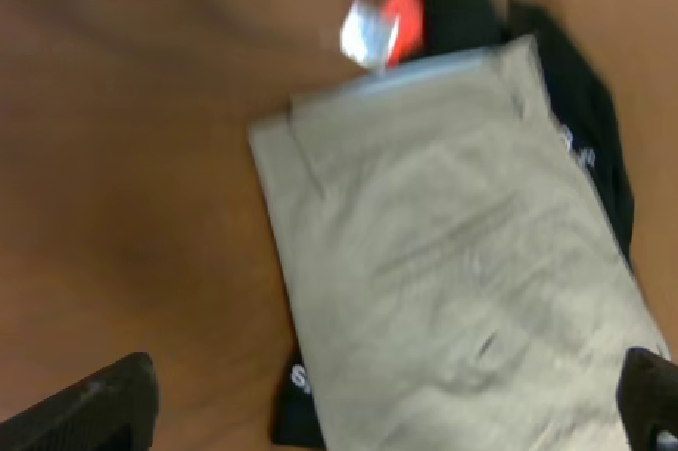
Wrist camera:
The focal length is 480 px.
> Tell me which way, left or right, the TCP should go for the khaki-beige shorts located at (x=462, y=246).
right
> Tell me which way, left or right, the TCP should go for the black garment located at (x=591, y=106).
right
> Please give the horizontal and the vertical move that line up the jaws with the white tag located at (x=392, y=28). [cm]
right 0.5 centimetres / up 5.0 centimetres
> How far past the fingertips, in the pointing direction, is the white tag located at (x=392, y=28)? [cm]
29.6 centimetres
